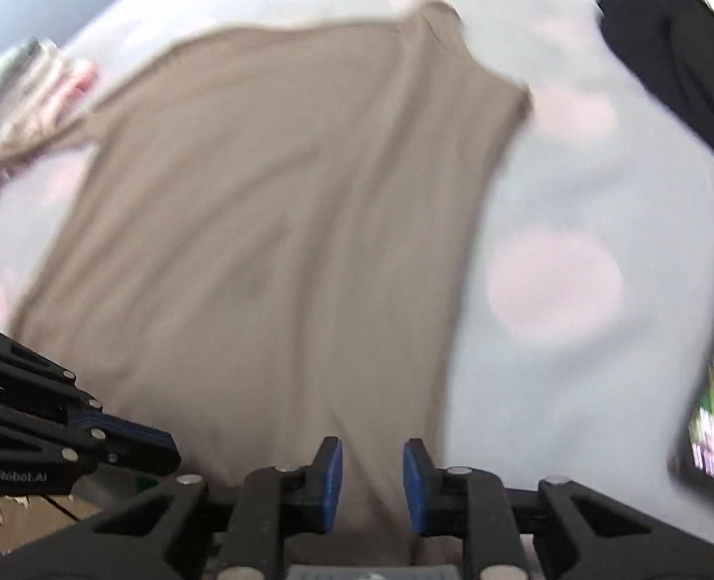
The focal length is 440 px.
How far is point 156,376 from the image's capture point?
0.901 ft

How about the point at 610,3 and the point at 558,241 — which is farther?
the point at 610,3

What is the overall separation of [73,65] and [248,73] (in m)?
0.441

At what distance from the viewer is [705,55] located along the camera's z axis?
0.951 ft

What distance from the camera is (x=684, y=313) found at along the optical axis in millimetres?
204

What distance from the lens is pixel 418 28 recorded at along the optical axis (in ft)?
1.323

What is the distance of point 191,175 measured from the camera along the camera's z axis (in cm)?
36.2

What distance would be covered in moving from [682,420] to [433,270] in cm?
16.1

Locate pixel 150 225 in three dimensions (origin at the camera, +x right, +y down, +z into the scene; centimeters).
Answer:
(-17.0, -5.7, 34.3)

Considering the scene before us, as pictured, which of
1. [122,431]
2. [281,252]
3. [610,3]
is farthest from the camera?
[610,3]

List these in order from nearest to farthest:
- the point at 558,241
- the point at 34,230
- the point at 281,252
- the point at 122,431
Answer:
the point at 122,431 → the point at 558,241 → the point at 281,252 → the point at 34,230

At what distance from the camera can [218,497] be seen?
82 mm

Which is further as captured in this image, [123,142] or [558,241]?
[123,142]

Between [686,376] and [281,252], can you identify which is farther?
[281,252]

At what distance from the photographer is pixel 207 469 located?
238 millimetres

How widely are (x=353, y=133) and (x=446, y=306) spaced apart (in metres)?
0.168

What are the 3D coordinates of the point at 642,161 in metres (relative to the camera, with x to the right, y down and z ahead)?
(0.202, -0.099, 0.267)

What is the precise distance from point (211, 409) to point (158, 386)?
47mm

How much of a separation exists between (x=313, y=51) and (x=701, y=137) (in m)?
0.377

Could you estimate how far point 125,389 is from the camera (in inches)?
10.94

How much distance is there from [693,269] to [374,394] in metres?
0.207

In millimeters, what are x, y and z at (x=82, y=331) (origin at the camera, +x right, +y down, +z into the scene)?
(-217, 26, 308)

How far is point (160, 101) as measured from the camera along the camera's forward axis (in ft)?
1.496
